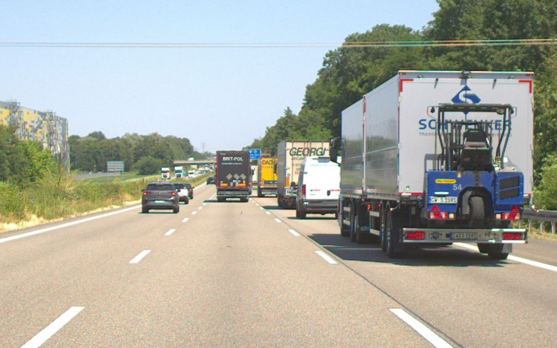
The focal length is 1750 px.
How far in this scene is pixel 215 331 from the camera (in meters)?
17.6

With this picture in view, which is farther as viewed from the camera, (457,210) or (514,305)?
(457,210)

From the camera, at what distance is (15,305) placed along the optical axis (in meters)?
20.7

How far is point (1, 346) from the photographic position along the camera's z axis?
1578 centimetres

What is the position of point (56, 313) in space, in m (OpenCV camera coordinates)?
(-2.52, 1.57, 19.82)

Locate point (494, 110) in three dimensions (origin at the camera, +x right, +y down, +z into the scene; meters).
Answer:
(3.91, -1.15, 31.89)

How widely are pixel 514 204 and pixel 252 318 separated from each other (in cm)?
1257

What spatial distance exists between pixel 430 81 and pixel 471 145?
1.37 meters

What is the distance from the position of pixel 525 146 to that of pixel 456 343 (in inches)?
622

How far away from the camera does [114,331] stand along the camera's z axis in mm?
17451

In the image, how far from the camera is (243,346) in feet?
52.4

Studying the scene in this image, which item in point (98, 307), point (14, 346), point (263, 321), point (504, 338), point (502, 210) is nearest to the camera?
point (14, 346)

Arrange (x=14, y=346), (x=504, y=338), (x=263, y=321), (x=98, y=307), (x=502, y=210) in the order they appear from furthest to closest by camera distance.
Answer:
(x=502, y=210) → (x=98, y=307) → (x=263, y=321) → (x=504, y=338) → (x=14, y=346)

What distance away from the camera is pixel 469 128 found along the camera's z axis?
31.6 meters

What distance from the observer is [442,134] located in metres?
31.9

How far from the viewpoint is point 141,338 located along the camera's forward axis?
55.1 ft

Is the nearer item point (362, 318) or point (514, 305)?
point (362, 318)

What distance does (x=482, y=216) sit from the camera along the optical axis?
3067cm

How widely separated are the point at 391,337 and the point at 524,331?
1.67m

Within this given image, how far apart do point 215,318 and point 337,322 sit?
4.49 feet

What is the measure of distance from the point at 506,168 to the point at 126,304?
11547 millimetres

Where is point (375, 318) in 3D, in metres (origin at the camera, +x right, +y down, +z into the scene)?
(1.07, 1.59, 19.44)

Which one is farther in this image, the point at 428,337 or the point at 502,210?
the point at 502,210
